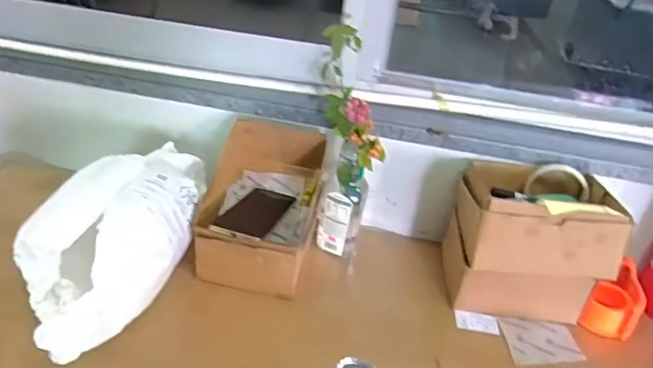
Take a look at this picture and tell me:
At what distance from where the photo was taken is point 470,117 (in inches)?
30.14

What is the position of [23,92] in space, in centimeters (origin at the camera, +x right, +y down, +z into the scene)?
(-55.6, -16.8, 93.8)

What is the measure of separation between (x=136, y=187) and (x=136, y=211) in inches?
2.21

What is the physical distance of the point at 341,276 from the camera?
32.92 inches

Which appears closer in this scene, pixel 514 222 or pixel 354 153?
pixel 514 222

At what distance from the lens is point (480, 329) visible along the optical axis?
2.408ft

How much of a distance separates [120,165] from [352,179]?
1.062ft

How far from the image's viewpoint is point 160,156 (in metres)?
0.759

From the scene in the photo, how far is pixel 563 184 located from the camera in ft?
2.516

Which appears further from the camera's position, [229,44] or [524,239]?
[229,44]

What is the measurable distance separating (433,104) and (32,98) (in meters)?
0.731

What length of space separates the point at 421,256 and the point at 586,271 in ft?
0.862

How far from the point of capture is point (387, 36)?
73.9cm

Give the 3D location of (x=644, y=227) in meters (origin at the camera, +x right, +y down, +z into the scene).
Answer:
(0.504, 0.069, 0.809)

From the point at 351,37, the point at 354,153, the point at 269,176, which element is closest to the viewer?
the point at 351,37

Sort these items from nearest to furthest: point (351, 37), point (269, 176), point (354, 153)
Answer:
point (351, 37) < point (354, 153) < point (269, 176)

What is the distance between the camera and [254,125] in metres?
0.805

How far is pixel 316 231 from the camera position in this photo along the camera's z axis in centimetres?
82.6

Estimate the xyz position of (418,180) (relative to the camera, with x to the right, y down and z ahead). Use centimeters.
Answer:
(14.9, -0.6, 82.9)

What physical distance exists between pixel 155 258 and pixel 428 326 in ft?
1.470

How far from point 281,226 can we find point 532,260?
1.174ft

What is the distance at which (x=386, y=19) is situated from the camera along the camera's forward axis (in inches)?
28.49
